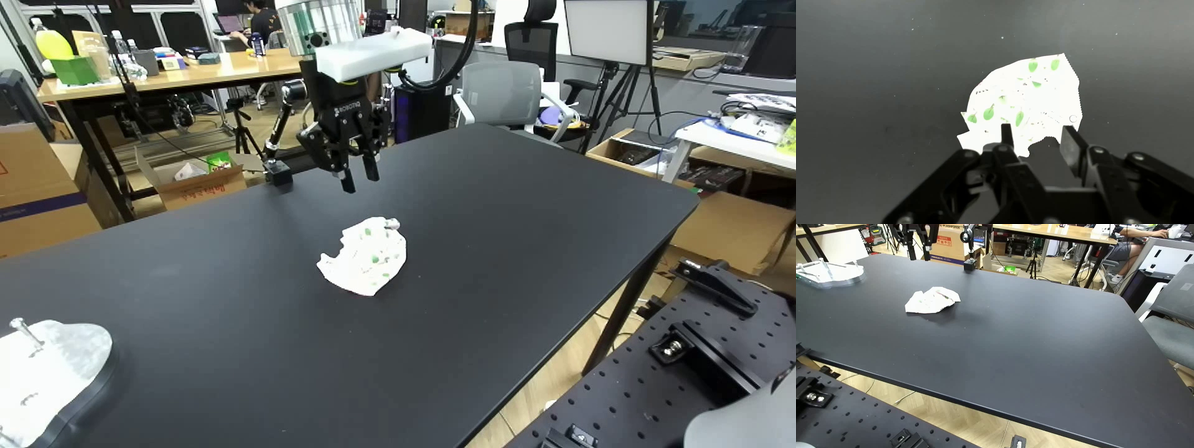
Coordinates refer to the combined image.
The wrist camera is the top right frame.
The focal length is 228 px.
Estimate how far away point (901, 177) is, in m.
0.350
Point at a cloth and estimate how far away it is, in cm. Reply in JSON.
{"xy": [1044, 100], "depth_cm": 30.9}
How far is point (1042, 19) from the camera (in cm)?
29.2
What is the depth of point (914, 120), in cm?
33.0
